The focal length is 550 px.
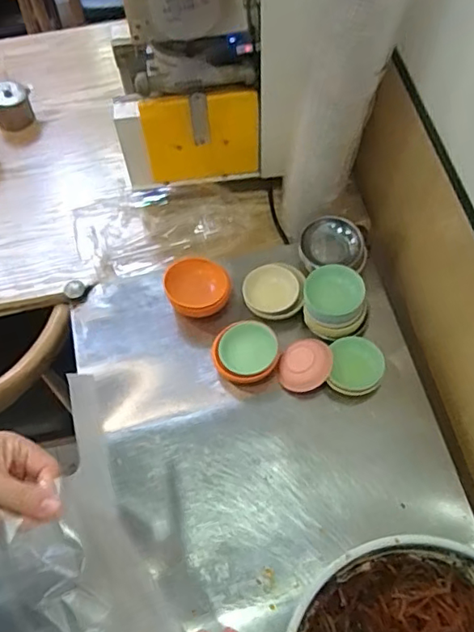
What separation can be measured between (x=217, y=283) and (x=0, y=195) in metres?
0.502

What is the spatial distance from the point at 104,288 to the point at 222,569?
0.473 metres

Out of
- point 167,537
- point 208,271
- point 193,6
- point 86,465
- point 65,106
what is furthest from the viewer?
point 65,106

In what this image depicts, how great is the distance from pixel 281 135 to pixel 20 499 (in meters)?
0.696

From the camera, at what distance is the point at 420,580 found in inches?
23.42

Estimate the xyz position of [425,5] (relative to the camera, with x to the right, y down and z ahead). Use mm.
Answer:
(204, -332, 652)

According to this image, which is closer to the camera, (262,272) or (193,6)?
(193,6)

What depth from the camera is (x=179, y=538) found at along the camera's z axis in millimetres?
689

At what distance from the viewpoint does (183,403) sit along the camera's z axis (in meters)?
0.791

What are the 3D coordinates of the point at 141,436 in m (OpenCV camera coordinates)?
(-0.135, 0.174, 0.765)

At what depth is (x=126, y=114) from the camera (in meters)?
0.883

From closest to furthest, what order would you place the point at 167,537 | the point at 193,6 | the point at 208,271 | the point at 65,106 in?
1. the point at 167,537
2. the point at 193,6
3. the point at 208,271
4. the point at 65,106

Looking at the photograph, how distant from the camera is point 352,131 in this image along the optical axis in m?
0.784

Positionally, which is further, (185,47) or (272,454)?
(185,47)

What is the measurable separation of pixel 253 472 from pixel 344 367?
0.645 feet

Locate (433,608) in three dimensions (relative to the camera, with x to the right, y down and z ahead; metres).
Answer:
(0.217, 0.322, 0.571)

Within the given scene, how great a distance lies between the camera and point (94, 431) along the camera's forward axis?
18.63 inches

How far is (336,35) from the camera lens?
2.386 feet

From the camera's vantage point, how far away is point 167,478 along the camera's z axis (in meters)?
0.730

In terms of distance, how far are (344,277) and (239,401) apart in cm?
23.2

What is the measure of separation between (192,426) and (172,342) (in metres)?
0.145

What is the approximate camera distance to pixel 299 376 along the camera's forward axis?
770 mm

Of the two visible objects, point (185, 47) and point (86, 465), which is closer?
point (86, 465)
